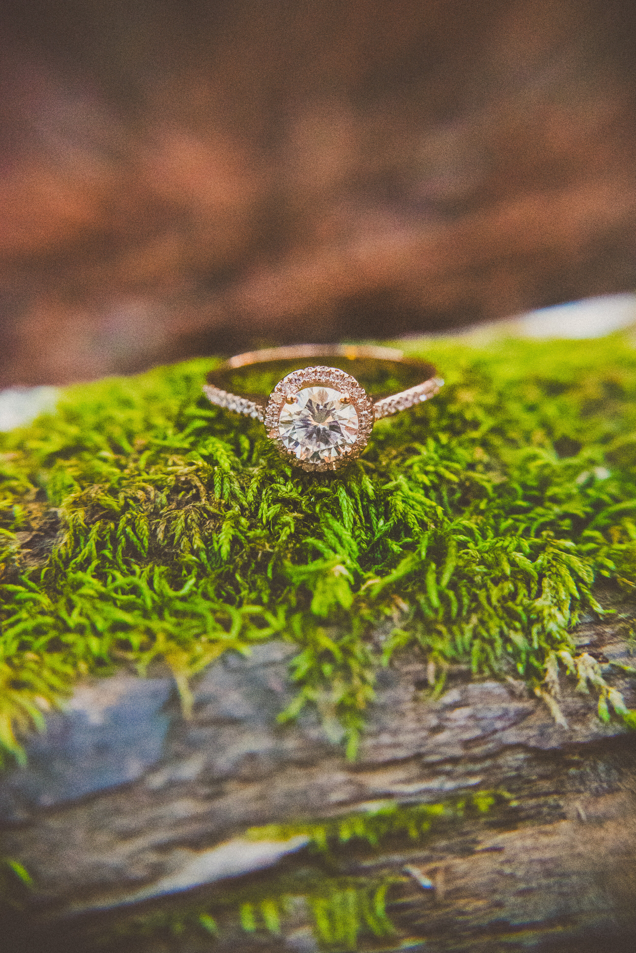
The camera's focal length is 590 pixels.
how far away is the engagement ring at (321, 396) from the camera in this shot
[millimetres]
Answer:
Its depth is about 45 mm.
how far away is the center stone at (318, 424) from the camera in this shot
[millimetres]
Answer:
Its depth is about 43 mm.
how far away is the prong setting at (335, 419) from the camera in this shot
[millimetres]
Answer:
Its depth is about 44 mm.
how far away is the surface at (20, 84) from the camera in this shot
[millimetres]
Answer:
Its depth is about 67 mm.
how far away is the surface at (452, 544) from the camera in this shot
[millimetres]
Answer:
Its depth is about 40 mm.
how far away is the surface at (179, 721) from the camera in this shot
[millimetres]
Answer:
Its depth is about 34 mm.
